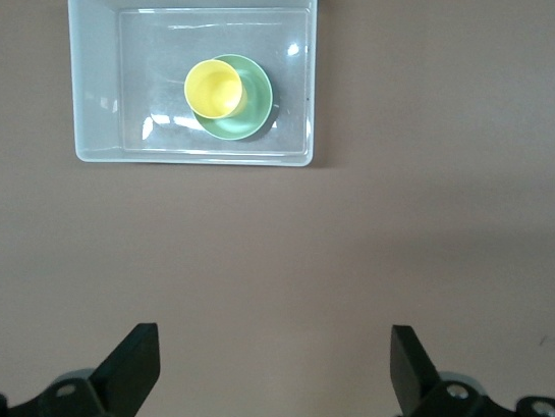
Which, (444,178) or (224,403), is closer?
(444,178)

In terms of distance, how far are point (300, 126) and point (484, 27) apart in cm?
30.2

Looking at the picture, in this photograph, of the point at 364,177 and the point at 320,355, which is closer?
the point at 364,177

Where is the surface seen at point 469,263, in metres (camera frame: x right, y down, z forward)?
(0.300, 0.086, 0.600)

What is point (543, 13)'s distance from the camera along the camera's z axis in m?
0.534

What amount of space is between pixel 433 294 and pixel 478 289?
0.070 m

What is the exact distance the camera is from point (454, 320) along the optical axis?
0.616 m

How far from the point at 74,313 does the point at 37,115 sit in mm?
335

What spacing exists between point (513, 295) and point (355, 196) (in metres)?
0.294

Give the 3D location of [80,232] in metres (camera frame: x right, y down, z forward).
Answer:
(-0.325, 0.040, 0.672)

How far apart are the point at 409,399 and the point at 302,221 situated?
0.501 metres

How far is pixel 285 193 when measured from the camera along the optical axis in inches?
24.41

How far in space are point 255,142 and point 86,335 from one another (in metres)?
0.445

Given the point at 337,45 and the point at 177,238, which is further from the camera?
the point at 177,238

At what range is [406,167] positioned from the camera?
590 millimetres

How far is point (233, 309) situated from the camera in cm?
65.9

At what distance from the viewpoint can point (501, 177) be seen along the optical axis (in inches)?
22.63

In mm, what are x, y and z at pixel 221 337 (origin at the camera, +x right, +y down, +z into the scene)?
(-93, 216, 669)

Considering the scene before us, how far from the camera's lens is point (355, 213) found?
0.611 metres

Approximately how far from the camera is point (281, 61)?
1.942ft

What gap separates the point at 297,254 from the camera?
632 mm
